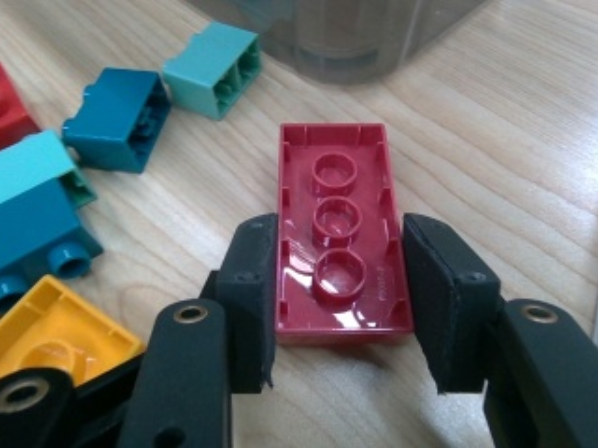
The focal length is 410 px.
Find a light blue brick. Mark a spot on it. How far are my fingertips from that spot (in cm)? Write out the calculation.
Where the fingertips would meet: pixel (339, 247), depth ≈ 11.2 cm
Light blue brick: pixel (210, 73), depth ≈ 13.4 cm
Ahead = object depth − fingertip depth = 13.4 − 11.2 = 2.2 cm
Right of the fingertips ≈ -4.1 cm
Down from the fingertips ≈ -5.6 cm
Total distance = √(ahead² + right² + down²) = √(2.2² + (-4.1)² + (-5.6)²) = 7.3 cm
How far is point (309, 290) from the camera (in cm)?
8.9
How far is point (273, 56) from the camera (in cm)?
15.6
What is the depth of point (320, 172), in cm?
10.8
